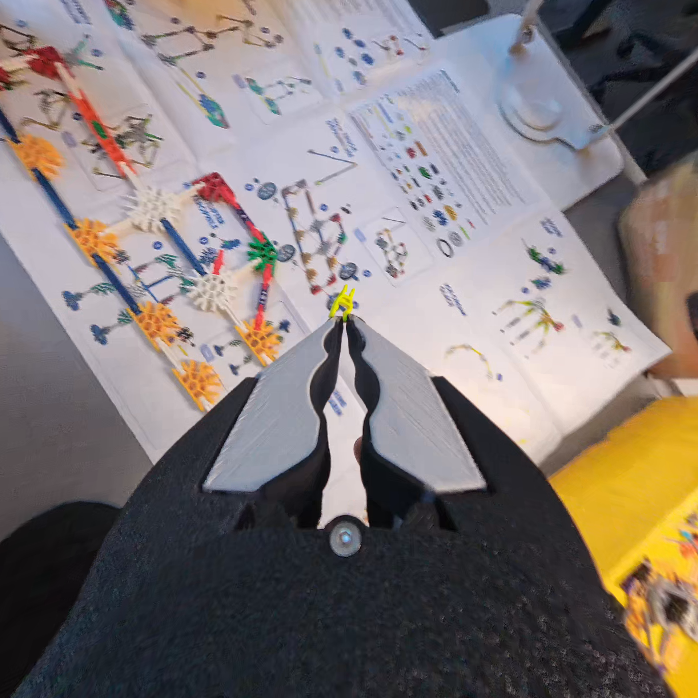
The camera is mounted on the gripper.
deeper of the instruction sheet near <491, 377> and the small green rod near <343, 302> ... instruction sheet
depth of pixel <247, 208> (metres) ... 0.247
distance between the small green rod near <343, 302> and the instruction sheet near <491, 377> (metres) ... 0.182
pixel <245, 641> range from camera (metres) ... 0.041
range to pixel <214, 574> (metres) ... 0.047
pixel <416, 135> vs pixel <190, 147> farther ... pixel <416, 135>
